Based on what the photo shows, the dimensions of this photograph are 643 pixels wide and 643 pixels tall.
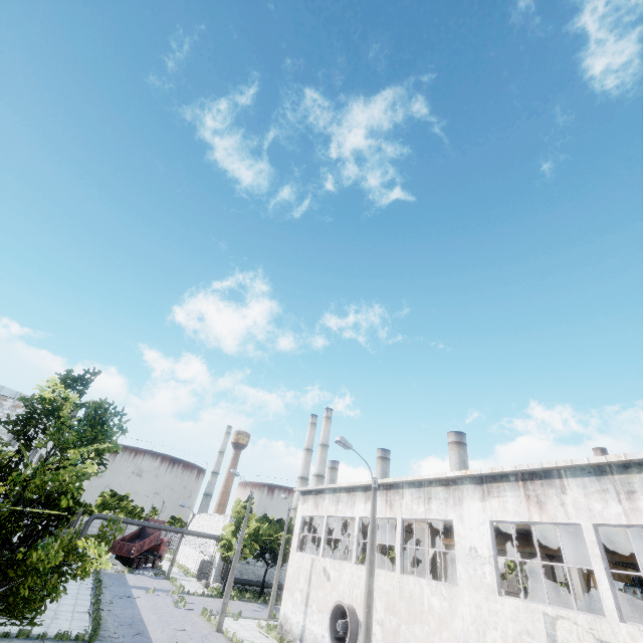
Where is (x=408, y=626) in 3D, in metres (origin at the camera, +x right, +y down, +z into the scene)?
(4.24, 14.89, 15.70)

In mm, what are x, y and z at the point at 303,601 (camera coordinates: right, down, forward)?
(-1258, 20017, 23000)

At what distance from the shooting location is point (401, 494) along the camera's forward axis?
1944 centimetres

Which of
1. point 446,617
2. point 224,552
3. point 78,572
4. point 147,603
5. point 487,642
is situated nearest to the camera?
point 78,572

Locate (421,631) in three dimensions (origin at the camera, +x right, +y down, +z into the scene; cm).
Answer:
(468, 1451, 1505)

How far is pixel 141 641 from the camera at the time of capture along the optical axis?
18.5 m

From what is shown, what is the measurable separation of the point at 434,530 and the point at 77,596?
91.6ft

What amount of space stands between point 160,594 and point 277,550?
1297 centimetres

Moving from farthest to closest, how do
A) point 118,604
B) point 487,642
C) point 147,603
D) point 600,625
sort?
1. point 147,603
2. point 118,604
3. point 487,642
4. point 600,625

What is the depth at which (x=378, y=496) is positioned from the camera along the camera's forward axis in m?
21.0

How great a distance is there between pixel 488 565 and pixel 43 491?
1646 centimetres

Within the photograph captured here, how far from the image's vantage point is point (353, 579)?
19938 millimetres

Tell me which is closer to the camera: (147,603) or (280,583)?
(147,603)

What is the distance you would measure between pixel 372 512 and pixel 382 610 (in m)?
7.37

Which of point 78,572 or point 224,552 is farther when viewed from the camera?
point 224,552

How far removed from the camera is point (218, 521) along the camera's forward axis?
48.8 meters

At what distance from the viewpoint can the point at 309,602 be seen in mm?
22406

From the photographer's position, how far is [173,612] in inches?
1015

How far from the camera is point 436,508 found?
17031 mm

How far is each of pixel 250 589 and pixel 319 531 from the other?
11.9m

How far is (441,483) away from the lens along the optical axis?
57.1 ft

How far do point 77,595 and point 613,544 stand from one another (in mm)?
41364
